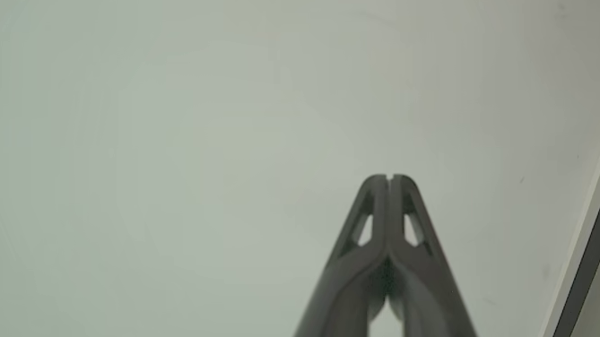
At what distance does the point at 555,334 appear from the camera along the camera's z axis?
0.788m

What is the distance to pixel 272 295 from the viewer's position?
0.832m

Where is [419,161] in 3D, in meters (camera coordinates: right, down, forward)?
(0.186, -0.011, 0.677)

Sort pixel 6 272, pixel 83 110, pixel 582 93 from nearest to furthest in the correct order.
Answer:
pixel 582 93, pixel 83 110, pixel 6 272

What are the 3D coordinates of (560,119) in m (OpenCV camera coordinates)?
(0.399, -0.076, 0.613)

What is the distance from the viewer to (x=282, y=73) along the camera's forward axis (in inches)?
25.52

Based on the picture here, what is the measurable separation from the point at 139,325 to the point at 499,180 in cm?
71.4

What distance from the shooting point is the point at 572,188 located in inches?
25.99

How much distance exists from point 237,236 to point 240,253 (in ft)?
0.116

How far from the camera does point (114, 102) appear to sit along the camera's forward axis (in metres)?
0.707

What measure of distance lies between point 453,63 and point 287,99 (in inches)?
9.86

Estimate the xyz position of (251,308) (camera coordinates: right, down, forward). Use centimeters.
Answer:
(-8.9, 26.1, 85.1)

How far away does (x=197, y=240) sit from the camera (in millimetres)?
799

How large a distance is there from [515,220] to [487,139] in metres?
0.166

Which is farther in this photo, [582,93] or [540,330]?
[540,330]

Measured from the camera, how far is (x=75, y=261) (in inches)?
33.36

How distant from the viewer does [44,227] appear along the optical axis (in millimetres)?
821

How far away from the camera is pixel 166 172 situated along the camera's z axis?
2.454ft

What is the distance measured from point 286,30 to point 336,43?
7.1 centimetres

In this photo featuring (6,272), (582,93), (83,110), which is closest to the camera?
(582,93)

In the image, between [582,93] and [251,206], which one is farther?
[251,206]

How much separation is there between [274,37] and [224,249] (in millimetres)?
378

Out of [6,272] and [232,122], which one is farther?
[6,272]
